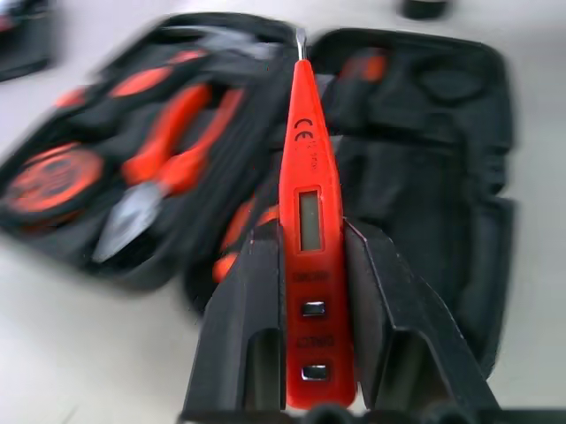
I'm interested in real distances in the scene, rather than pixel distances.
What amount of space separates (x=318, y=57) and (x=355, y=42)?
1.28 inches

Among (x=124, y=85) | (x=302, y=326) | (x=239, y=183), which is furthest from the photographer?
(x=124, y=85)

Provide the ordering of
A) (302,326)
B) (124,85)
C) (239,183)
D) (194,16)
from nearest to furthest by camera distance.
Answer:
(302,326) < (239,183) < (124,85) < (194,16)

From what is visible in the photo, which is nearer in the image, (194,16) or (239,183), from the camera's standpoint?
(239,183)

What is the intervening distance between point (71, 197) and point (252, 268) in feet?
0.562

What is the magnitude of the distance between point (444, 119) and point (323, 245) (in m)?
0.183

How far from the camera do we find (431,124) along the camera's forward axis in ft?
0.732

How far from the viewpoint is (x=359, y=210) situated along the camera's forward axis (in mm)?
188

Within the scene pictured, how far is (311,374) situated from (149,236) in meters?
0.133

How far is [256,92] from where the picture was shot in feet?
0.787

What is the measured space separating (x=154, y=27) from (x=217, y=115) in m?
0.135

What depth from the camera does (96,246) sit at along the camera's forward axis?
18.1cm

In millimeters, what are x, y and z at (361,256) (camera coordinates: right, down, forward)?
(17, 9, 75)

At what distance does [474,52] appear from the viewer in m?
0.246

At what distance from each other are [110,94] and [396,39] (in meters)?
0.217

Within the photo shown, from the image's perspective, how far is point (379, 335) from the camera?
0.199 ft

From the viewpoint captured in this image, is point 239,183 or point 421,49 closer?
point 239,183

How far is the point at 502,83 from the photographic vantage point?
22.3 cm

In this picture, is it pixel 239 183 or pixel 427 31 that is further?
pixel 427 31

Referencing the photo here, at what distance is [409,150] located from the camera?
216 millimetres

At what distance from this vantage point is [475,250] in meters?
0.161

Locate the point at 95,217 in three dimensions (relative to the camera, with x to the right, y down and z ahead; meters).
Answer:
(-0.104, 0.001, 0.194)

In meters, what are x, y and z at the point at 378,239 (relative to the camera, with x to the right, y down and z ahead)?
(0.021, 0.005, 0.078)
